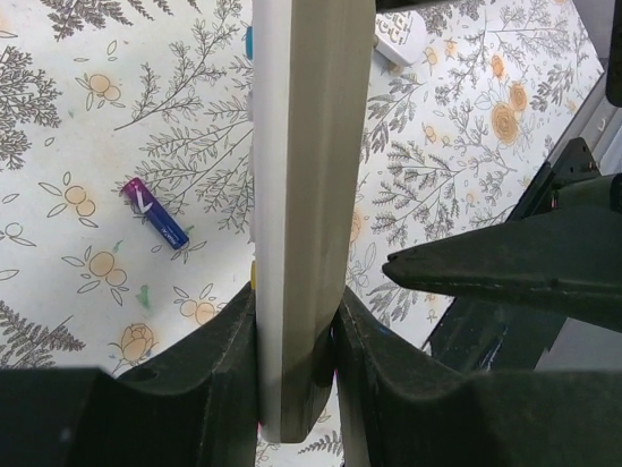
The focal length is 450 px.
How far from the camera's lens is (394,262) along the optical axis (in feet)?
0.401

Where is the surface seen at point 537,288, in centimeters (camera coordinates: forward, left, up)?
(10.5, -5.3, -1.3)

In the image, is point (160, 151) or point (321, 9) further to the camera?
point (160, 151)

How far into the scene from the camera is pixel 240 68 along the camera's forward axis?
10.87 inches

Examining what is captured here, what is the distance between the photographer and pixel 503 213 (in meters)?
0.409

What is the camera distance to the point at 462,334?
364 mm

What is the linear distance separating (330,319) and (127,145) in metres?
0.174

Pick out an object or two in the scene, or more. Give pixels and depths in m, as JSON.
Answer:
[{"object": "beige plastic remote control", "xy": [301, 189], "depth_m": 0.082}]

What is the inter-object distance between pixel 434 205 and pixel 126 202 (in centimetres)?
23.4

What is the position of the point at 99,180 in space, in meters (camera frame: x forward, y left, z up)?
(0.225, 0.108, 0.027)

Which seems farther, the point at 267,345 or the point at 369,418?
the point at 267,345

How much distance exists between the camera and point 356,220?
31.4cm

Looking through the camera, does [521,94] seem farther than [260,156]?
Yes

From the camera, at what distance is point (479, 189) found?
393 millimetres

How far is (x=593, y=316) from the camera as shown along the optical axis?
0.104 metres

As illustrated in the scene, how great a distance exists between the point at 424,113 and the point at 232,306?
294mm

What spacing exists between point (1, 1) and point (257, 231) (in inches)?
8.41

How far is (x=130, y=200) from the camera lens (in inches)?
9.15
